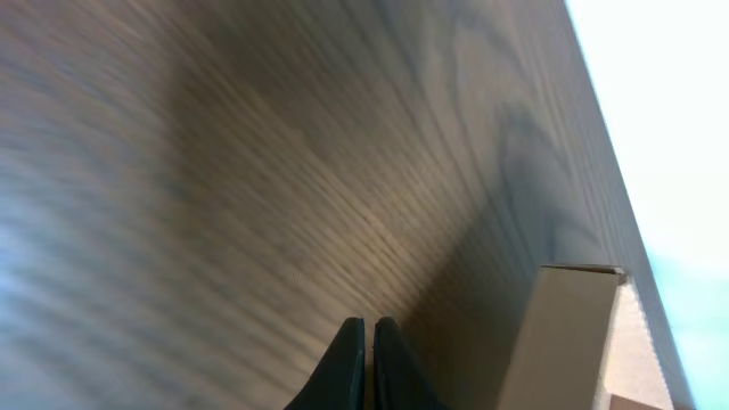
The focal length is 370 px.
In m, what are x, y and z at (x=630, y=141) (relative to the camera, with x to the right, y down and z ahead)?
(0.242, -0.059, 0.337)

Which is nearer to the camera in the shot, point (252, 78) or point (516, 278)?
point (252, 78)

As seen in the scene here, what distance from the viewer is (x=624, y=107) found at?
310mm

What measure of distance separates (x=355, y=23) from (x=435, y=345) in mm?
213

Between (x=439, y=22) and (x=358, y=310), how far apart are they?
0.167m

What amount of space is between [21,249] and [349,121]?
5.32 inches

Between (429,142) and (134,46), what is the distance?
0.148m

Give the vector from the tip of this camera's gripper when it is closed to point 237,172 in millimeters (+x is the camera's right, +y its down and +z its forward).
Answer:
(-54, -48, 62)

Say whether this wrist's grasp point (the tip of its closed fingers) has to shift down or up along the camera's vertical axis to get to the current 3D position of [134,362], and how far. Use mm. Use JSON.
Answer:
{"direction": "down", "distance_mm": 31}

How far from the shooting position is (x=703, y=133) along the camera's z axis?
292mm

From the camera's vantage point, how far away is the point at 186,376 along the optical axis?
0.540ft

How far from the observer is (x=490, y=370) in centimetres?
31.3

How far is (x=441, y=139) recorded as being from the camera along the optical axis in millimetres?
220

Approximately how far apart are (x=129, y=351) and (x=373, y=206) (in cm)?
12.8

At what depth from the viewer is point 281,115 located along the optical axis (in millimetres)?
163

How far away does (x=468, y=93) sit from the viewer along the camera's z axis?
0.737ft

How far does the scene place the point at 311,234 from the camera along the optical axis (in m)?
0.185

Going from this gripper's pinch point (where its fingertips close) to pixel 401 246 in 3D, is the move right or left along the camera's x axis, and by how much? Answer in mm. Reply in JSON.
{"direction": "right", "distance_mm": 21}

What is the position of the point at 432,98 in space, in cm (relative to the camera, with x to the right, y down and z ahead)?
(3.7, -6.1, 20.9)

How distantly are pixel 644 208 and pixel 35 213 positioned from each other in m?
0.497

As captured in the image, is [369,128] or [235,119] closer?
[235,119]

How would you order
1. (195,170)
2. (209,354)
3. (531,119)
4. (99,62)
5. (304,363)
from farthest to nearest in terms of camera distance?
(531,119) → (304,363) → (209,354) → (195,170) → (99,62)

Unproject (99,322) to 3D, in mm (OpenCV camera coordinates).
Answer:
(-103, 45, 141)

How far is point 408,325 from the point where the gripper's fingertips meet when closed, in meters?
0.155

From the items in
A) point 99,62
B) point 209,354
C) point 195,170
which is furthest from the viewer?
point 209,354

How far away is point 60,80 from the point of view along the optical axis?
11.9 centimetres

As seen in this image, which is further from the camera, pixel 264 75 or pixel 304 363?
pixel 304 363
